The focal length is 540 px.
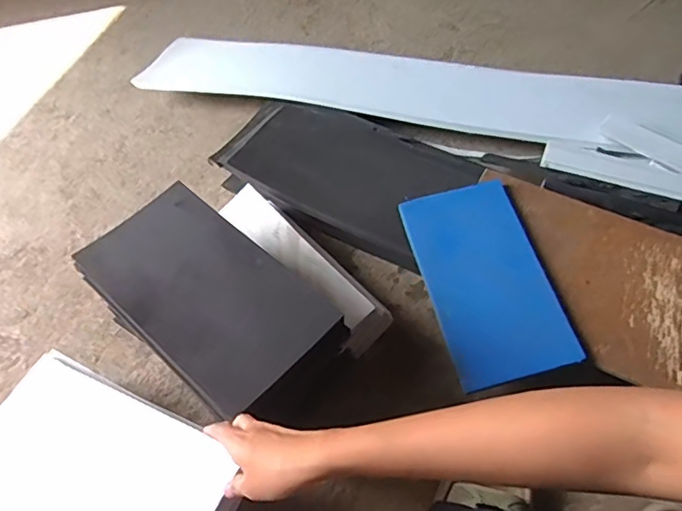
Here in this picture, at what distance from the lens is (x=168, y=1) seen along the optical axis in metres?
1.181

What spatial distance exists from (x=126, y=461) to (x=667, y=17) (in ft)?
4.113

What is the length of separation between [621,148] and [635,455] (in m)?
0.660

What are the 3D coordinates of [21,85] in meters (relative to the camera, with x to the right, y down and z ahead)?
(-0.672, -0.359, 1.177)

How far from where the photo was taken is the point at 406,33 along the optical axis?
1106 millimetres

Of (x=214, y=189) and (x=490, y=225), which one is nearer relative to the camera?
(x=490, y=225)

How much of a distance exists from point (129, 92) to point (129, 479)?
79.1cm

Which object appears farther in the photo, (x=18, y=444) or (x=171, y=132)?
(x=171, y=132)

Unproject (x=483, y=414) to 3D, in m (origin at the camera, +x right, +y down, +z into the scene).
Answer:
(0.091, 0.101, 0.342)

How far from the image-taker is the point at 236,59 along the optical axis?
1.074m

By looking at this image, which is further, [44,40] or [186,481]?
[44,40]

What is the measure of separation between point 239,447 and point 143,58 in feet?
3.050

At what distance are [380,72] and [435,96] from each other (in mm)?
117

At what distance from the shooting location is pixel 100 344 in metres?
0.781

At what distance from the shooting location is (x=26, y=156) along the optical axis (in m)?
0.996

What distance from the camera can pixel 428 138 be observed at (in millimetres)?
927

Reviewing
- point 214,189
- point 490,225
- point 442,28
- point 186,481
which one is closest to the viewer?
point 186,481

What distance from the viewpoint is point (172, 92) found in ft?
3.369

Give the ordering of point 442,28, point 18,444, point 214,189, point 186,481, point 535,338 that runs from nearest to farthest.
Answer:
point 186,481
point 18,444
point 535,338
point 214,189
point 442,28

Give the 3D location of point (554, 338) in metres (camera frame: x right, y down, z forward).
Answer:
(0.261, 0.101, 0.658)

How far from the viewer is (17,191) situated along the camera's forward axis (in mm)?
950

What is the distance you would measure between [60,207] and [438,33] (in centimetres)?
78.3

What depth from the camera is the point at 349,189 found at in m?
0.822
